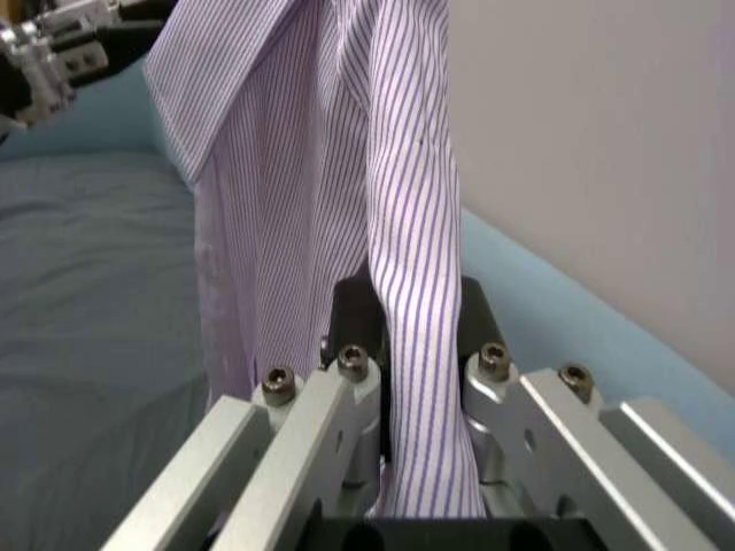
**Question:** Please report the distance between the lens and point (392, 199). Tell me briefly.
**Answer:** Around 11.4 cm.

**Question:** Which is at a greater distance from the camera, point (525, 351) or point (357, 297)? Tell me briefly.
**Answer:** Point (525, 351) lies farther out.

**Question:** How far away from the viewer does point (395, 60) sit? Tell me briefly.
**Answer:** About 11.9 cm from the camera.

**Question:** quick q: point (424, 121) under 20 cm from the cam? Reply YES or NO.
**Answer:** YES

**Question:** Work out how far point (377, 106) is from the camera's viewpoint. Tell me briefly.
**Answer:** Depth: 12.1 cm.

